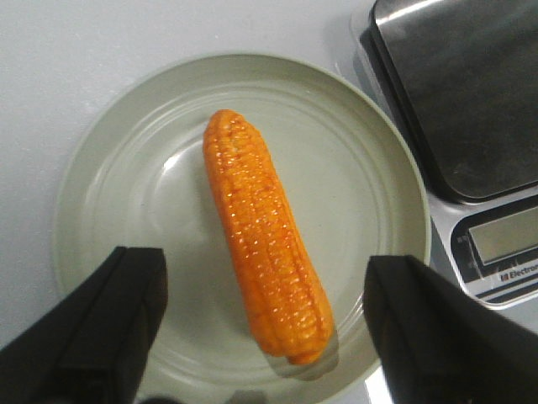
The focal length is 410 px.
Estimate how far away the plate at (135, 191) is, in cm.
21.4
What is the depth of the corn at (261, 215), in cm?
20.6
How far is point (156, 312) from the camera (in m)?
0.101
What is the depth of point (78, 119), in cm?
25.9
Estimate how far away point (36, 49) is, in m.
0.273
